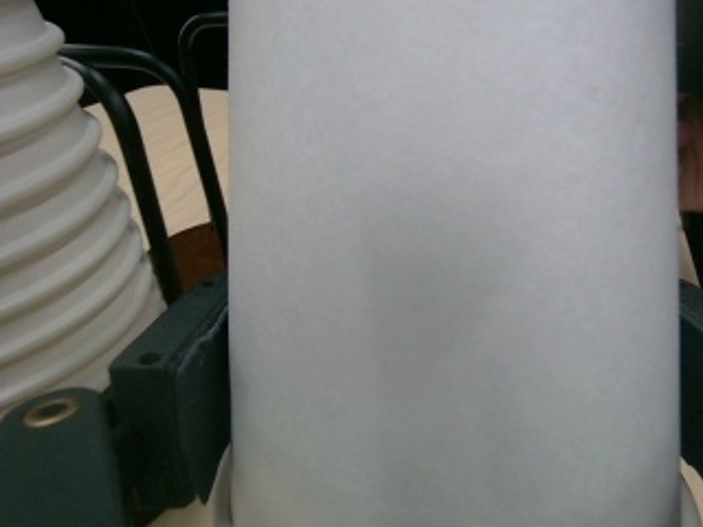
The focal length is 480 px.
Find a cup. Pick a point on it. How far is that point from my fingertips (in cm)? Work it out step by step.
Where the fingertips would meet: pixel (429, 295), depth: about 11.4 cm
Cup: pixel (451, 264), depth: about 5.4 cm
Ahead = object depth - fingertip depth = 5.4 - 11.4 = -6.0 cm
Right of the fingertips: about -0.3 cm
Down from the fingertips: about -0.7 cm
Distance = sqrt(ahead^2 + right^2 + down^2) = sqrt((-6.0)^2 + (-0.3)^2 + (-0.7)^2) = 6.0 cm
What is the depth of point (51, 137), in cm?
11.3
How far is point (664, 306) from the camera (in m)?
0.064
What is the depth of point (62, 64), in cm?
12.3
